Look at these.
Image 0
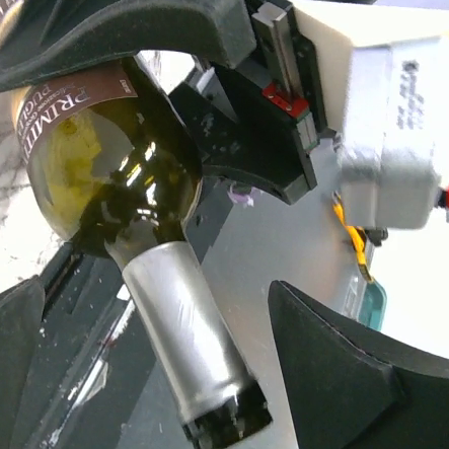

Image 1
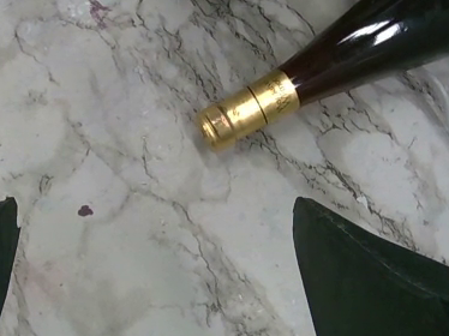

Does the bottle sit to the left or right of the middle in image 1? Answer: Right
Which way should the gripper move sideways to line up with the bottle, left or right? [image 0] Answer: Left
